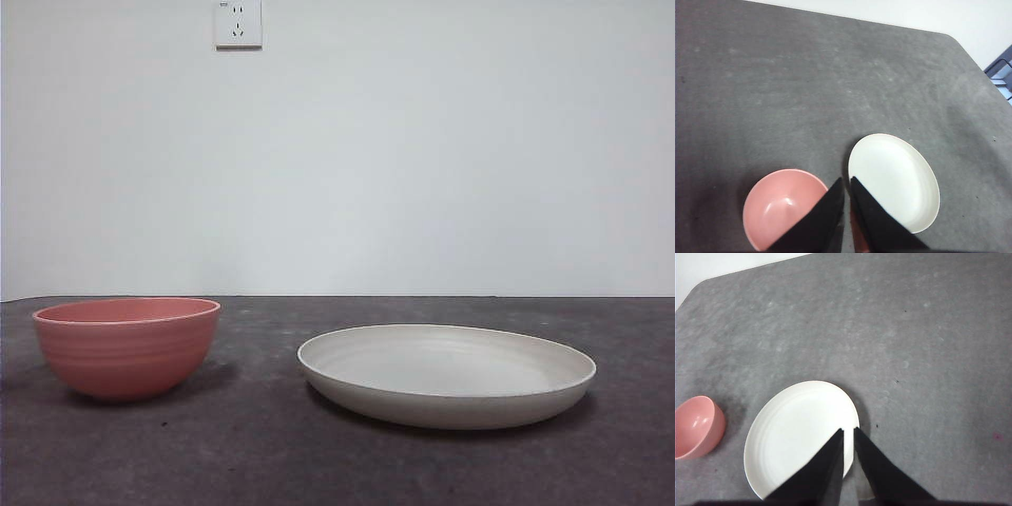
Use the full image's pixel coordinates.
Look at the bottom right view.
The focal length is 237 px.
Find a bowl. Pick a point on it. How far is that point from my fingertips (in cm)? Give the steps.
Where the fingertips would meet: pixel (849, 436), depth ~ 12.3 cm
Bowl: pixel (696, 426), depth ~ 48.9 cm
Ahead = object depth - fingertip depth = 48.9 - 12.3 = 36.6 cm
Right of the fingertips ~ -31.1 cm
Down from the fingertips ~ 6.7 cm
Distance = sqrt(ahead**2 + right**2 + down**2) = sqrt(36.6**2 + (-31.1)**2 + 6.7**2) = 48.5 cm
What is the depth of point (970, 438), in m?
0.315
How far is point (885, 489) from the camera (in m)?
0.071
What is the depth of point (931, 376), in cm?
37.9
